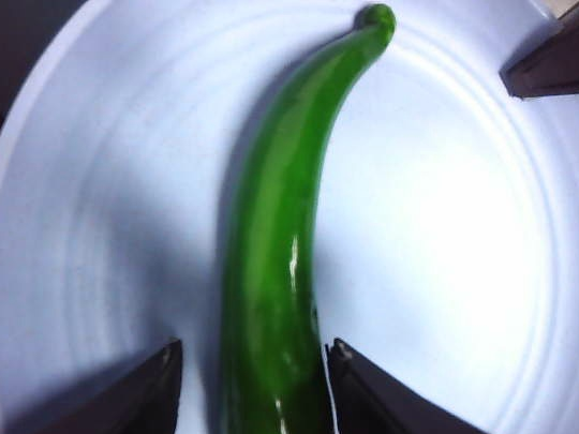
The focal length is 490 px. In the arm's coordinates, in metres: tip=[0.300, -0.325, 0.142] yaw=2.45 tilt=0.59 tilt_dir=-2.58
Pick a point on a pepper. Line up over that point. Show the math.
Pepper: pixel (276, 301)
Spot straight below the gripper: (260, 374)
Offset right in the image ≈ 0.004 m
Offset up in the image ≈ 0.019 m
Image right, in the arm's axes = (cos(yaw), sin(yaw)) = (cos(2.45), sin(2.45)) = (-0.770, 0.638)
Image up, in the arm's axes = (-sin(yaw), cos(yaw)) = (-0.638, -0.770)
Move = offset right × image right + offset up × image up = 0.004 × (-0.770, 0.638) + 0.019 × (-0.638, -0.770) = (-0.015, -0.012) m
New position = tip + move = (0.300, -0.325) + (-0.015, -0.012) = (0.285, -0.337) m
Distance to move = √((-0.015)² + (-0.012)²) = 0.019 m
Lined up before moving (within 0.02 m)? 0.019 < 0.02, so yes
